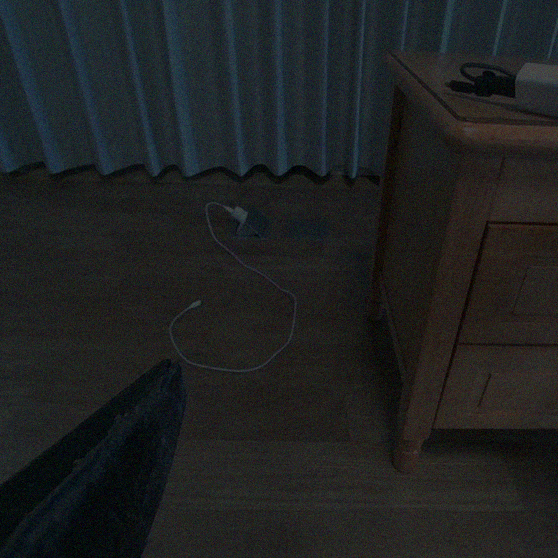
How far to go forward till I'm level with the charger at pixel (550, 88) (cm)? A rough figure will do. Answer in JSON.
{"estimate_cm": 32}
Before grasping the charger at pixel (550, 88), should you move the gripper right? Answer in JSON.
{"estimate": true}
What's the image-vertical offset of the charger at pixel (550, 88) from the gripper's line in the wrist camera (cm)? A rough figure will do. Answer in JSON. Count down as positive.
{"down_cm": -2}
